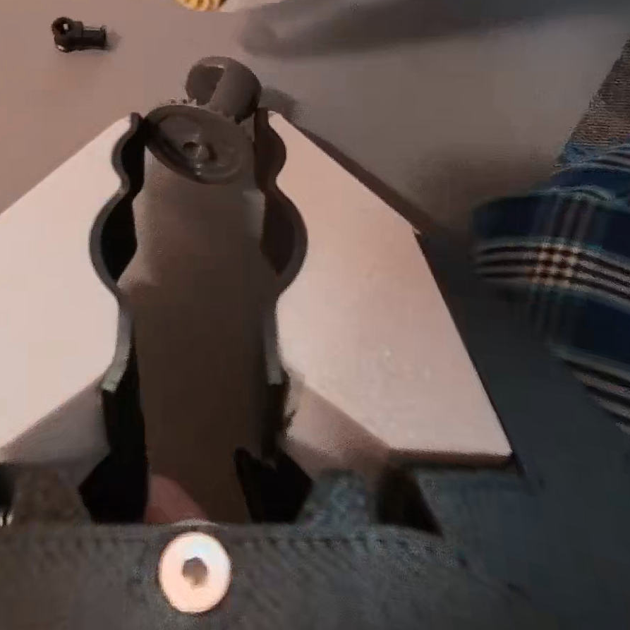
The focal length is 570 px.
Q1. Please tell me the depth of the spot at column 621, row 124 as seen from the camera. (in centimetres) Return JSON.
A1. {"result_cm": 111.1}

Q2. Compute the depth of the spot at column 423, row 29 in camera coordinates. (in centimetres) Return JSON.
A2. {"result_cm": 17.9}

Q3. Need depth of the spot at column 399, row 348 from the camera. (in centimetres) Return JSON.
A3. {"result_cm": 8.1}

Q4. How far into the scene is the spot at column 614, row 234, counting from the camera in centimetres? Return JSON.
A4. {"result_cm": 14.0}

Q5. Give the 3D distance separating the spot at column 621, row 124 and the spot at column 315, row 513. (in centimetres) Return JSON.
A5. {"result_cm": 123.9}

